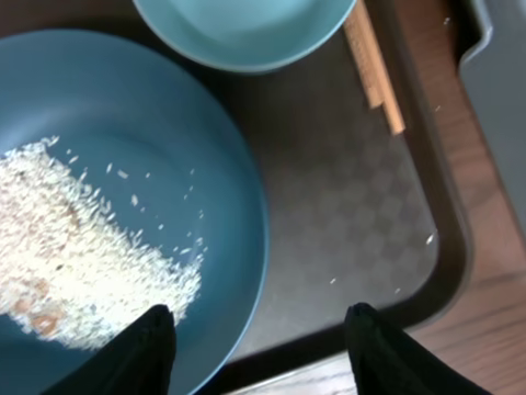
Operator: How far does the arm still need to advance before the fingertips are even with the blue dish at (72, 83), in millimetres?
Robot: The blue dish at (72, 83) is 133 millimetres ahead.
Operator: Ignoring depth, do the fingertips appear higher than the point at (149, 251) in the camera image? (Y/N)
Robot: N.
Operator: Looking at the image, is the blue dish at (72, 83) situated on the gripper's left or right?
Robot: I'm going with left.
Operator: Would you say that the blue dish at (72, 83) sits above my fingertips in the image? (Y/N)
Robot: Y.
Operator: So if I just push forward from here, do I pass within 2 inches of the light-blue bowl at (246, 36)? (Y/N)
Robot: N
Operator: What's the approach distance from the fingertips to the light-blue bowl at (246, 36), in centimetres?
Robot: About 16.4 centimetres along the axis.
